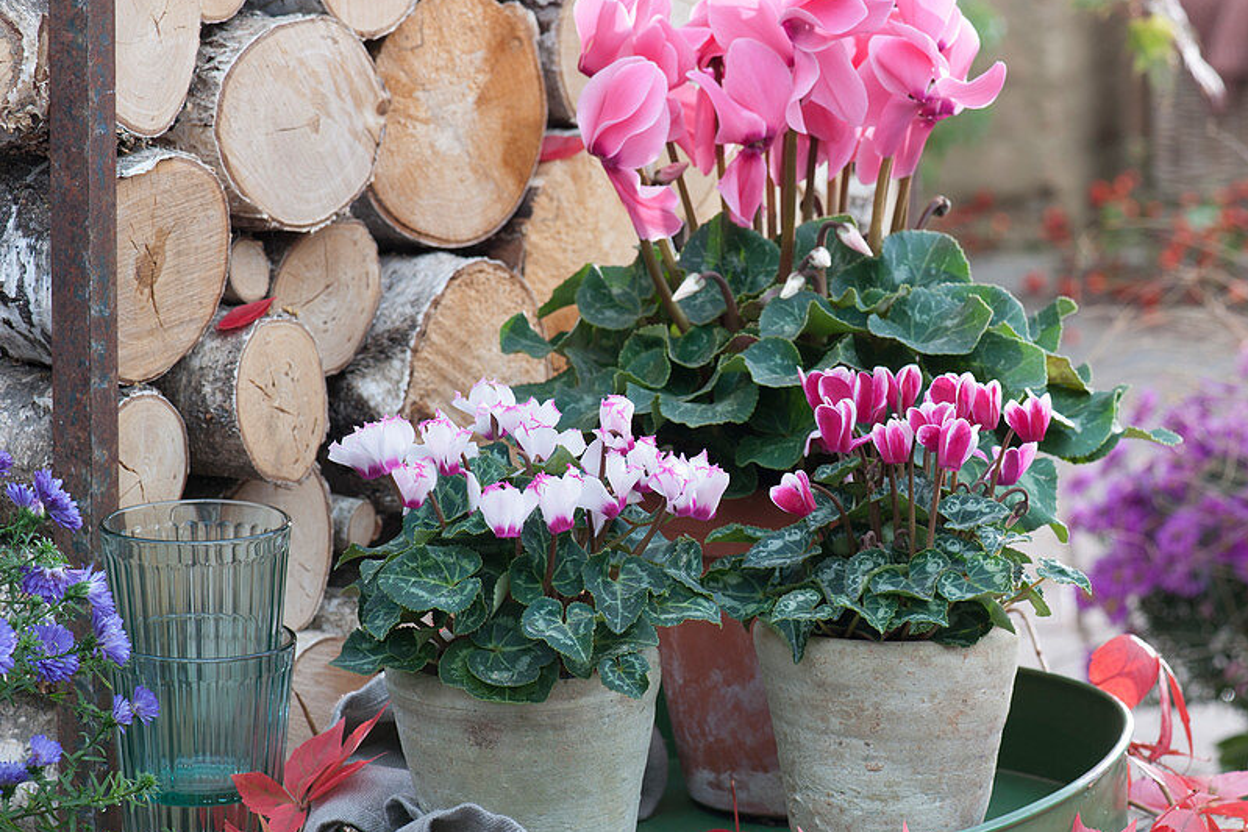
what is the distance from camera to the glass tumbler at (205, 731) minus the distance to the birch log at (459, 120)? -22.1 centimetres.
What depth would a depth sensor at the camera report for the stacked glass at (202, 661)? 114.2 centimetres.
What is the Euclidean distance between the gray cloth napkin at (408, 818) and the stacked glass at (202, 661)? 11.3 centimetres.
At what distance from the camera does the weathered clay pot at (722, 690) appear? 128.5 centimetres.
